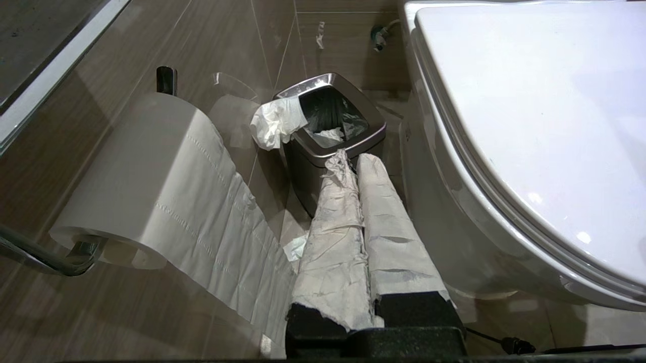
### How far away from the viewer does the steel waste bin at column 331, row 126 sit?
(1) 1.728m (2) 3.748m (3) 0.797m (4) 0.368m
(3) 0.797m

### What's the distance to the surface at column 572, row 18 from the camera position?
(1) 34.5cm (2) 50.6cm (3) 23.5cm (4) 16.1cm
(2) 50.6cm

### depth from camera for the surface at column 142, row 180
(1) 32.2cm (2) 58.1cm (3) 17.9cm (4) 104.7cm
(3) 17.9cm

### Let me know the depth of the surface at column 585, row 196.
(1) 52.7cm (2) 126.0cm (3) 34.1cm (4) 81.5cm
(3) 34.1cm

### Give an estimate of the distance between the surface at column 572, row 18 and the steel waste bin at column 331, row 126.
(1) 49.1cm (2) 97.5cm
(1) 49.1cm

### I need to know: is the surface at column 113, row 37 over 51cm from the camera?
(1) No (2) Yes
(1) No

